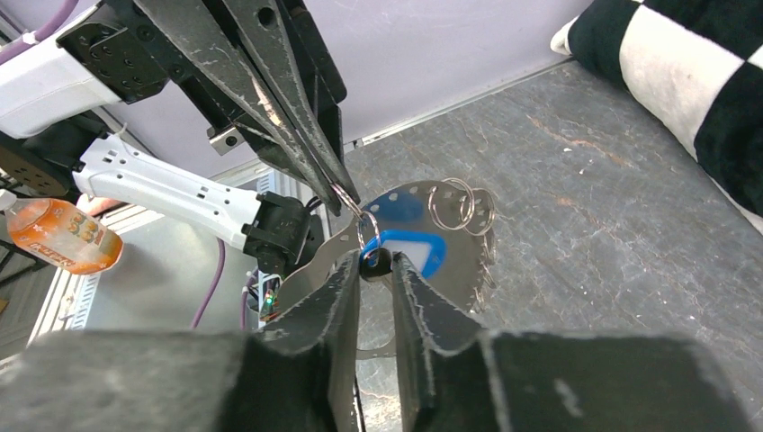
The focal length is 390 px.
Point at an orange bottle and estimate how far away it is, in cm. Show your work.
Pixel: (54, 231)
Endpoints: (42, 259), (70, 203)
Span in pixels = √((70 - 42)² + (259 - 203)²) = 63 px
Real span ≈ 10.6 cm
Depth = focal length · real span / span in pixels = 390 · 10.6 / 63 = 65.6 cm
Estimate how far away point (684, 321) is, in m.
0.402
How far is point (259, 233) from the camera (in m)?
0.460
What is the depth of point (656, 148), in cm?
53.0
